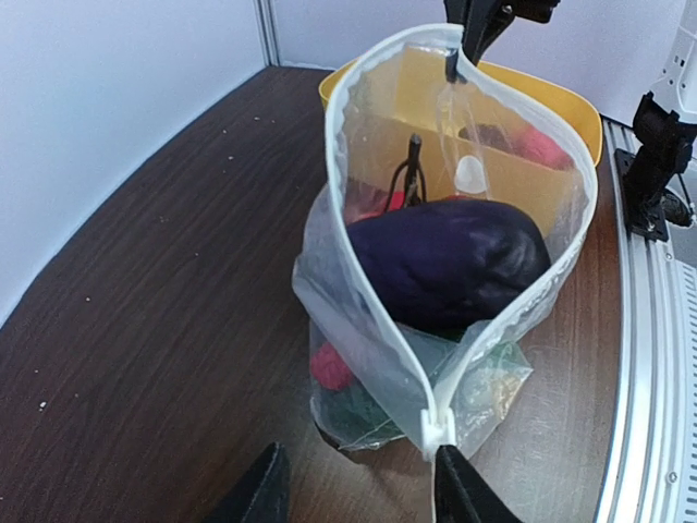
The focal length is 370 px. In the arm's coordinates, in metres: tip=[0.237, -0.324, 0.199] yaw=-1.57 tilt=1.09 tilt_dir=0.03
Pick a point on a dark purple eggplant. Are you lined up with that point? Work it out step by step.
Dark purple eggplant: pixel (447, 264)
Going straight down, the gripper lands at: (374, 496)
Offset right in the picture ≈ 0.037 m
Offset up in the picture ≈ 0.089 m
Picture right, in the arm's axes = (cos(yaw), sin(yaw)) = (cos(-1.57), sin(-1.57)) = (0.001, -1.000)
Picture up, in the arm's axes = (-sin(yaw), cos(yaw)) = (1.000, 0.001)
Move = offset right * picture right + offset up * picture up = 0.037 * (0.001, -1.000) + 0.089 * (1.000, 0.001) = (0.089, -0.037) m
New position = tip + move = (0.237, -0.324) + (0.089, -0.037) = (0.326, -0.361) m
Distance to move = sqrt(0.089^2 + (-0.037)^2) = 0.096 m
Lined up (within 0.02 m)? 0.096 >= 0.02, so no
